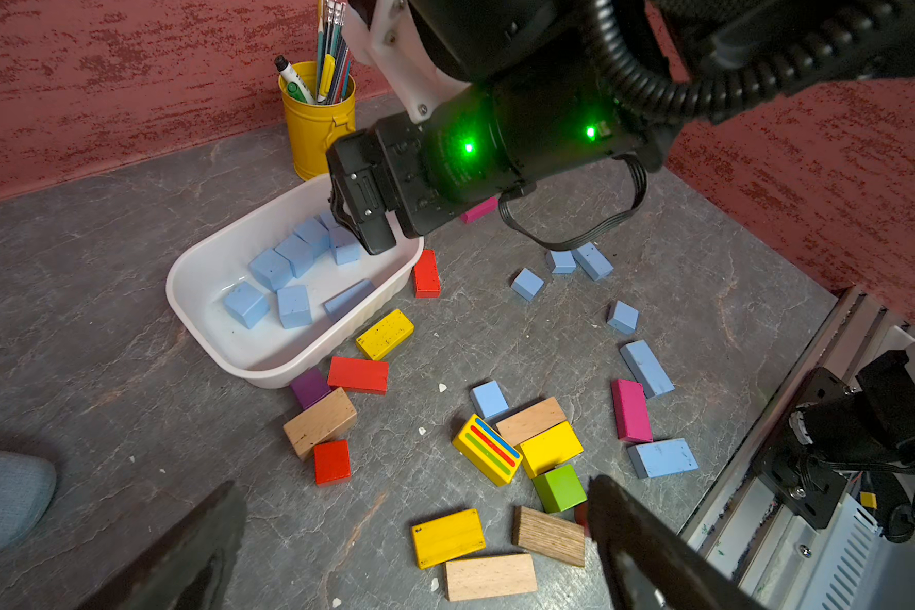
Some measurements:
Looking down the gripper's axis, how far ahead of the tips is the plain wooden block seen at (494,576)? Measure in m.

0.095 m.

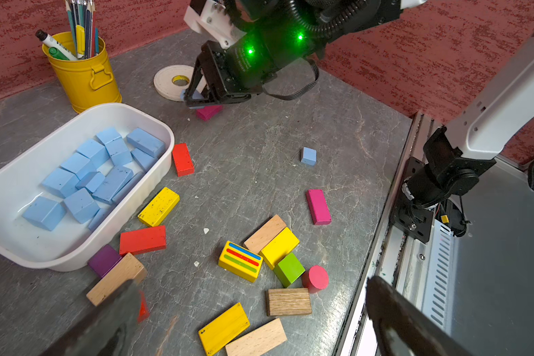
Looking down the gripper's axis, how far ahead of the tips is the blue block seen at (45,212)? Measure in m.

0.186 m.

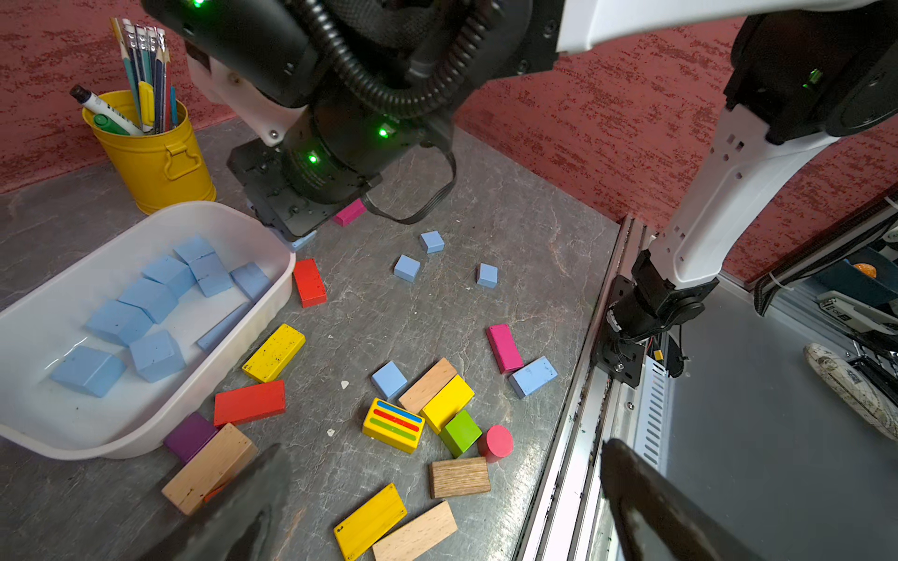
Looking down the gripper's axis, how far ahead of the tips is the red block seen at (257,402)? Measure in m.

0.165 m.

